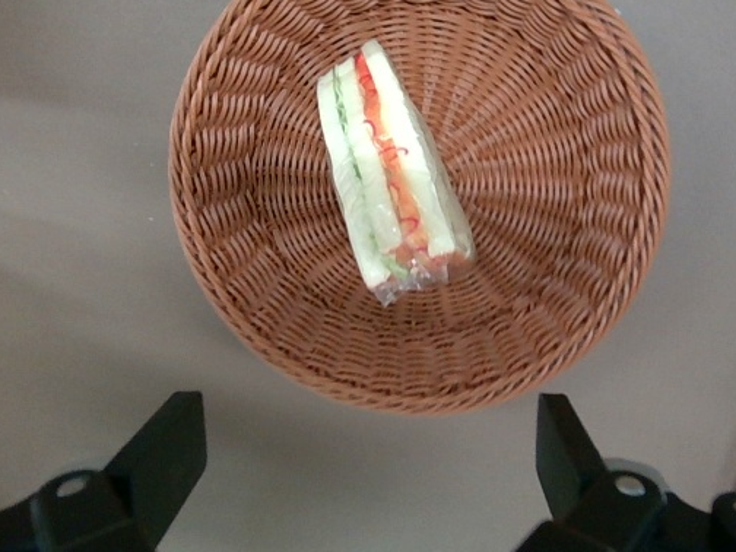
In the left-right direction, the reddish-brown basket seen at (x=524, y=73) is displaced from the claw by 3 in to the right.
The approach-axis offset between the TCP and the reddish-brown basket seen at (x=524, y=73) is 8 in.
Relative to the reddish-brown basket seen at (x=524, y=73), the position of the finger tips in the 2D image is lower.
